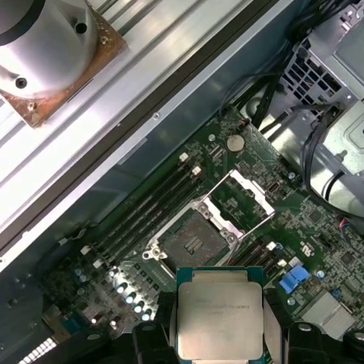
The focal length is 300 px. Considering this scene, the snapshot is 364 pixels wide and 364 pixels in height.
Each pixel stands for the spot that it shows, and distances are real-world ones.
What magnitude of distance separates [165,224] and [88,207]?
93 millimetres

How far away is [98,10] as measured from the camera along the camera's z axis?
1.289ft

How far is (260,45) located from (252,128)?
11.3 cm

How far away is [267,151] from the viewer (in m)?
0.342

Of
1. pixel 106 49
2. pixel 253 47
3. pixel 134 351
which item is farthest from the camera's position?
pixel 106 49

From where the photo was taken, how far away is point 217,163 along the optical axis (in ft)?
1.132

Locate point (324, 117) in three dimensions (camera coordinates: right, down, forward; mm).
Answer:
(133, -60, 272)

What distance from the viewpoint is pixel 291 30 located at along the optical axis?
290 millimetres

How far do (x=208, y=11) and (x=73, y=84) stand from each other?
190 mm

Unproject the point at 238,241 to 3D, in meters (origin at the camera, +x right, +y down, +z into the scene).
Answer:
(0.063, 0.065, 0.330)

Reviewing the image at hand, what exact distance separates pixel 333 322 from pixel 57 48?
414 millimetres

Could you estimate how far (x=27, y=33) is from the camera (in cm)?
29.4

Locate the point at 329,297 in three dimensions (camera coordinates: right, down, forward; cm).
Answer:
(16.1, 12.6, 31.5)

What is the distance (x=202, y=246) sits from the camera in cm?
33.5

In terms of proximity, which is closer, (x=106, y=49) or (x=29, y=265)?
(x=29, y=265)

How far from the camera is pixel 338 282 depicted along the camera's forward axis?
324 mm

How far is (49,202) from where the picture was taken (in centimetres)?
20.1

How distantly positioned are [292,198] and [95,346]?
284mm

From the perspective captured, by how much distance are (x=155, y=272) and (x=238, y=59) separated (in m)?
0.236

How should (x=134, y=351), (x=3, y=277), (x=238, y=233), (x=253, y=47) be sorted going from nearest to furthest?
(x=134, y=351)
(x=253, y=47)
(x=3, y=277)
(x=238, y=233)

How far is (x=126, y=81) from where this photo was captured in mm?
382

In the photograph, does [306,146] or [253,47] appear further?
[306,146]
